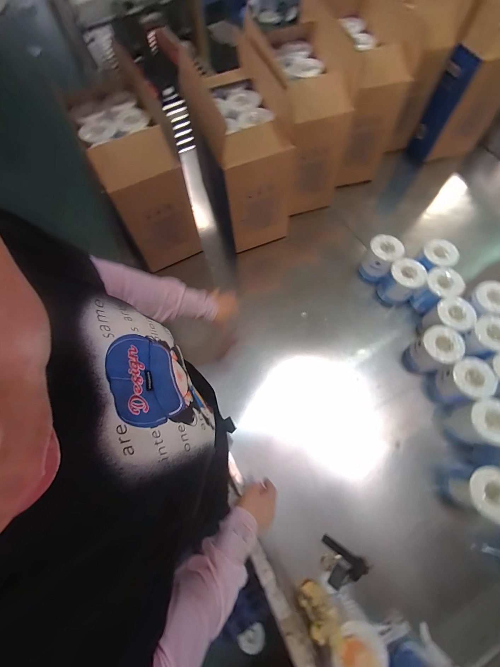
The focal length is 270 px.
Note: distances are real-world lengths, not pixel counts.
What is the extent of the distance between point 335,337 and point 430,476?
447 mm

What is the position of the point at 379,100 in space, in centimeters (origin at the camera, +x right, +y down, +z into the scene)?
(40.4, -72.8, 84.6)

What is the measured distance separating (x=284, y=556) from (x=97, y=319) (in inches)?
26.65

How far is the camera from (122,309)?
0.305 m

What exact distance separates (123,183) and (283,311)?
0.577m

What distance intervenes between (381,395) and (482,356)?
267 millimetres

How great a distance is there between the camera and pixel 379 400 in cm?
79.6

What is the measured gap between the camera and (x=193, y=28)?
1.409m

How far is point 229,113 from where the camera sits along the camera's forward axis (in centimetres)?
78.0

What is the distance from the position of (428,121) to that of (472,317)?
2.775 feet

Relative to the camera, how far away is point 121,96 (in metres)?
0.791

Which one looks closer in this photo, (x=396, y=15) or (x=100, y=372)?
(x=100, y=372)

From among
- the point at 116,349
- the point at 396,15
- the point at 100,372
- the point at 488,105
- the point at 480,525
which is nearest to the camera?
the point at 100,372

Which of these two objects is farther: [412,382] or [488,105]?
[488,105]

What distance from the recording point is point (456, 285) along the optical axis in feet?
2.626

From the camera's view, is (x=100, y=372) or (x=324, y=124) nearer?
(x=100, y=372)

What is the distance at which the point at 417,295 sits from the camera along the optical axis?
2.794 ft

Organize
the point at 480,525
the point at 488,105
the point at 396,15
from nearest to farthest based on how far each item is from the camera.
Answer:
the point at 480,525 → the point at 396,15 → the point at 488,105

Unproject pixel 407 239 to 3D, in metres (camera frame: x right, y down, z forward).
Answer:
(0.602, -0.360, 1.036)

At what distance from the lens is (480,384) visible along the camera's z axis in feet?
2.180

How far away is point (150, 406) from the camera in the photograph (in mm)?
271

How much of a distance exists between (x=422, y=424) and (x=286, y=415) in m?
0.374

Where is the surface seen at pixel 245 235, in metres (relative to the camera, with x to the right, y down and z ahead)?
(-0.014, -0.332, 0.914)
